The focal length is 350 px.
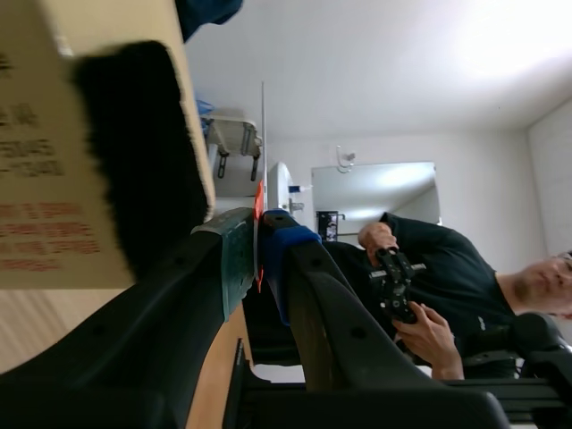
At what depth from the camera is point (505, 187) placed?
7.644ft

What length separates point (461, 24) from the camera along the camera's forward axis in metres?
1.393

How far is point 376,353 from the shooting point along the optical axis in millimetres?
61

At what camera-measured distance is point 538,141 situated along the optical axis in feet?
7.270

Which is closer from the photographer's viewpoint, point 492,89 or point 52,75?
point 52,75

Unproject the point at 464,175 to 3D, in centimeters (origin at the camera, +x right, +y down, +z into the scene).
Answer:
(118.2, -25.3, 237.8)

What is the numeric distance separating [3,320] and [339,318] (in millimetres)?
210

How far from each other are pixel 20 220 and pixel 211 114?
209.4 centimetres

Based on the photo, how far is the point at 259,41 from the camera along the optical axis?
59.63 inches

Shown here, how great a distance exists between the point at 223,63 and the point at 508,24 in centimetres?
123.0

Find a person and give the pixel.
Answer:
(446, 285)

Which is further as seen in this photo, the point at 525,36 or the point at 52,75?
the point at 525,36

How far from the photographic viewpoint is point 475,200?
235.2cm

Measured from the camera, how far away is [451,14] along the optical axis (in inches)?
52.79

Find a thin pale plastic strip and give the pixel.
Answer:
[264,134]

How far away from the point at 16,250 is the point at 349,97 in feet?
6.571

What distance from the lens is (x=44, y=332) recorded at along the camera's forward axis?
217mm

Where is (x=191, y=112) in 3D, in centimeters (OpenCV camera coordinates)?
(-5.6, -5.7, 19.7)
